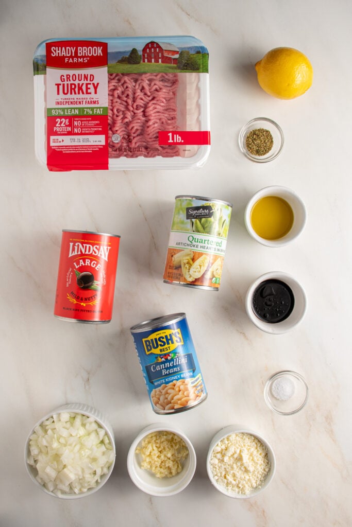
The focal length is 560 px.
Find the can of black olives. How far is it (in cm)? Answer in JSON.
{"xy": [86, 277], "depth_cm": 65.4}
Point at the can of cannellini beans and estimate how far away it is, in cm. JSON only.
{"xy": [169, 364], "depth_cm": 65.3}
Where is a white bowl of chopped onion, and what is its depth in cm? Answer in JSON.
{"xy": [70, 452], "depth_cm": 66.7}
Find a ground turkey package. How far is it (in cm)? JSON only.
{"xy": [122, 104], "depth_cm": 68.3}
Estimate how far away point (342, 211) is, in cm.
74.0
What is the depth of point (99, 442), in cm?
68.8
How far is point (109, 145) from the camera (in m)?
0.684
